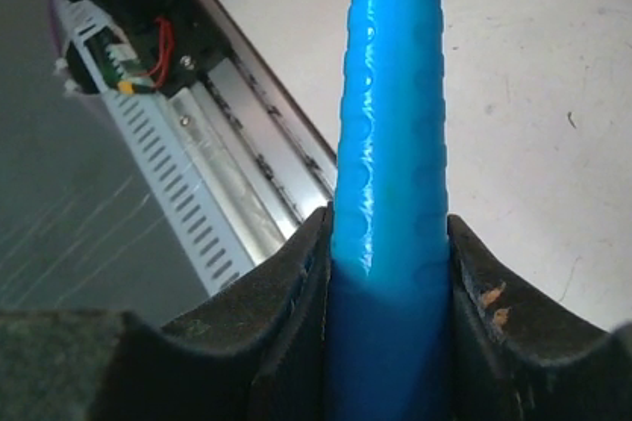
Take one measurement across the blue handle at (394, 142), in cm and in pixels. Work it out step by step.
Physical size ≈ 2.0 cm
Endpoints: (340, 142), (443, 142)
Size in the image = 443 - 340 = 103 px
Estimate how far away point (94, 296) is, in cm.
45.4
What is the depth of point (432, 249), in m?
0.108
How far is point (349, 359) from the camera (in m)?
0.101
